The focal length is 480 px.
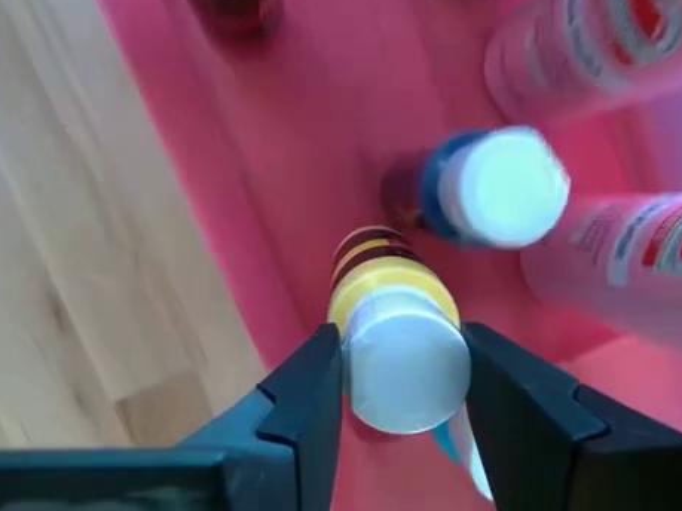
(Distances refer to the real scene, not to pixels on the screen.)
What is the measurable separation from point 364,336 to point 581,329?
17.2 cm

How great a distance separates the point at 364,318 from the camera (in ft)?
0.319

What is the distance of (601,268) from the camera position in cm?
15.4

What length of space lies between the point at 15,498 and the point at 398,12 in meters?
0.210

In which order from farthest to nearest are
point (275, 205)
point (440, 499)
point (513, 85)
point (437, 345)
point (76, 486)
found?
1. point (440, 499)
2. point (275, 205)
3. point (513, 85)
4. point (437, 345)
5. point (76, 486)

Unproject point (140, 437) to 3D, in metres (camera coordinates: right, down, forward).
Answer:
(-0.087, 0.079, 0.211)

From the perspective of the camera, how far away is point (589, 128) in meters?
0.212

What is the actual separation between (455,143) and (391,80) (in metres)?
0.081

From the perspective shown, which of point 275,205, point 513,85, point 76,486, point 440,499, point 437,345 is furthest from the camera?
point 440,499

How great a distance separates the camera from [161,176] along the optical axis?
200 mm

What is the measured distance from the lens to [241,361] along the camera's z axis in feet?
0.693

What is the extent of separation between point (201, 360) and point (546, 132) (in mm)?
181

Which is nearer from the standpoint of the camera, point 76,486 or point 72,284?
point 76,486

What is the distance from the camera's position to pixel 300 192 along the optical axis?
0.206 meters

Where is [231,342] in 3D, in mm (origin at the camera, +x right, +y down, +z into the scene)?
(-47, 38, 210)

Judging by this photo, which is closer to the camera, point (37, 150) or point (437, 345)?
point (437, 345)

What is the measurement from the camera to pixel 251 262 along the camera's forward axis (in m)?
0.207

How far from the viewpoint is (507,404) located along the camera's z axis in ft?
0.248

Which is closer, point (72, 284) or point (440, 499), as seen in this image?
point (72, 284)

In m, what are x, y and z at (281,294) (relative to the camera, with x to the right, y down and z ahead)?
(-0.025, 0.017, 0.210)

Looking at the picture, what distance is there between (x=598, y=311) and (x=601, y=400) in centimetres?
11.3

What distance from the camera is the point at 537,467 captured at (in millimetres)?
67

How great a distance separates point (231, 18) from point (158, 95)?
5.1cm
